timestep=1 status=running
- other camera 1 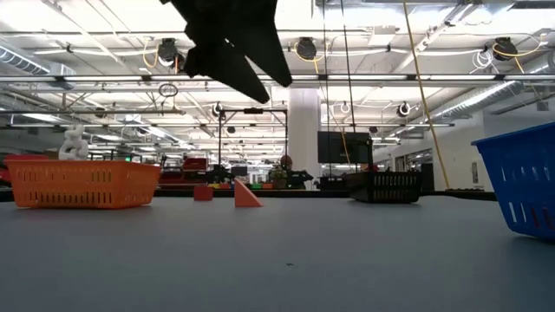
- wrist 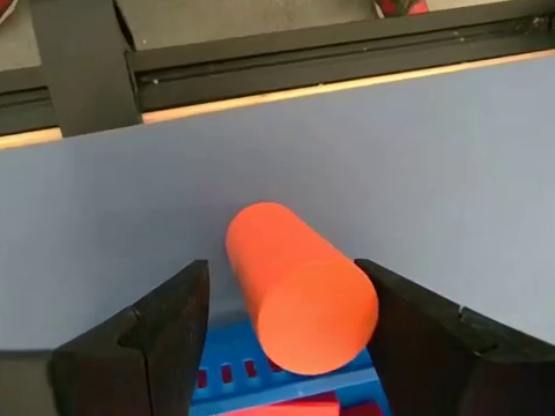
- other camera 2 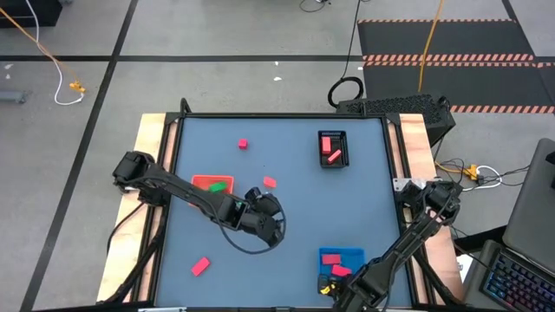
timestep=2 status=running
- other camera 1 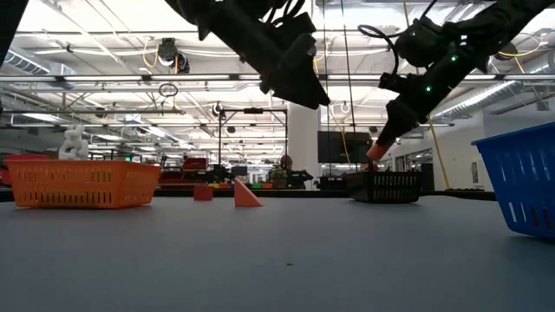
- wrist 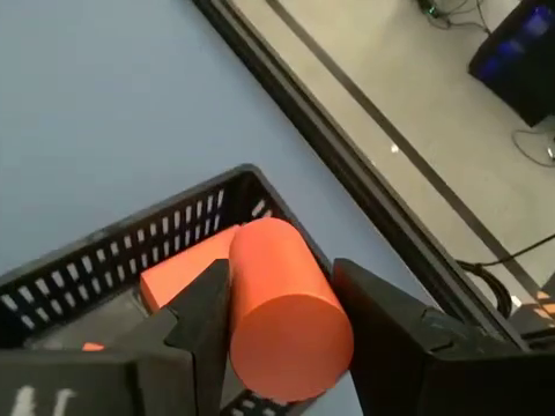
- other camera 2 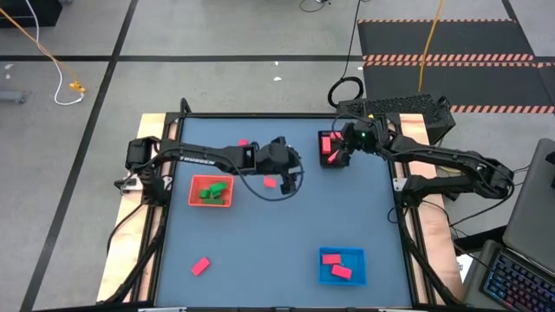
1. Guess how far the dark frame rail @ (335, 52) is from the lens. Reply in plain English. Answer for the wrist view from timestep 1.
Close to 13.9cm.
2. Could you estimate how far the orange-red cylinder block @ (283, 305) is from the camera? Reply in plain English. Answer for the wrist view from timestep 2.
It's about 8.2cm away.
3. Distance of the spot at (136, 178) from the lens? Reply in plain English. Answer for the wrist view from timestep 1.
Somewhere near 12.1cm.
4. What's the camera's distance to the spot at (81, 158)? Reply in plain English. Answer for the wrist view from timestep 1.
Approximately 11.5cm.
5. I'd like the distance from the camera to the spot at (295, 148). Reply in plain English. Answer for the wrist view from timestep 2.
Close to 29.2cm.
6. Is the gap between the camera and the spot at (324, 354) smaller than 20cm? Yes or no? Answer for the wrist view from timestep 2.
Yes.
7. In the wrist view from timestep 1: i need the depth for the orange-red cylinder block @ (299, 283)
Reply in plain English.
Somewhere near 8.1cm.
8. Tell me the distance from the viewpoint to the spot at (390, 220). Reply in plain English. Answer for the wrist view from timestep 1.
About 15.4cm.
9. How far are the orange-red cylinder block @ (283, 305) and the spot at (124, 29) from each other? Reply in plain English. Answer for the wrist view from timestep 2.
About 29.8cm apart.
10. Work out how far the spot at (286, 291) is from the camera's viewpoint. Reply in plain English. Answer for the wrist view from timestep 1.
I'd estimate 8.1cm.
